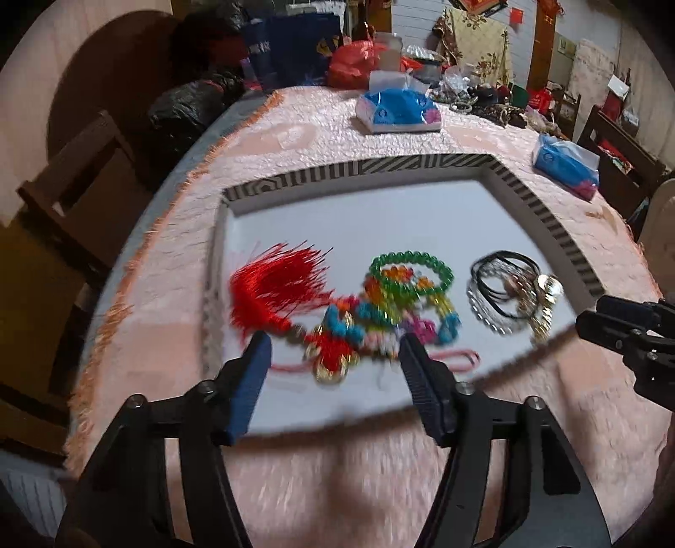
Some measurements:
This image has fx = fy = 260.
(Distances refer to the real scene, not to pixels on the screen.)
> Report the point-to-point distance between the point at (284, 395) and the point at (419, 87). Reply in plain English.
distance from the point at (284, 395) to the point at (419, 87) is roughly 48.9 cm
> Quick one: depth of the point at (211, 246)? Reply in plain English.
The estimated depth of the point at (211, 246) from the camera is 19.4 cm.
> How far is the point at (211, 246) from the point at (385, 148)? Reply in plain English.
The direct distance between the point at (211, 246) and the point at (385, 148) works out to 28.4 cm.
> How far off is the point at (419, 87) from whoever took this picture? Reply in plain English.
The point at (419, 87) lies at roughly 35.0 cm from the camera.
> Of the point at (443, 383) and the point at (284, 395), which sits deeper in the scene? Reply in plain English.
Between the point at (443, 383) and the point at (284, 395), the one lying at greater depth is the point at (284, 395).
